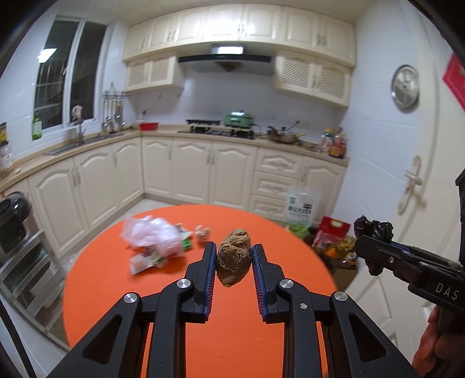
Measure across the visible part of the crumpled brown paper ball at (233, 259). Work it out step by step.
Physical span ≈ 3.8 cm
Opposite edges: (232, 286), (236, 229)
Span in the image = √((236 - 232)² + (286 - 229)²) = 57 px
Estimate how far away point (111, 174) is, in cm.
144.6
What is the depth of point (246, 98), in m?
1.88
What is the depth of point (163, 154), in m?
1.76
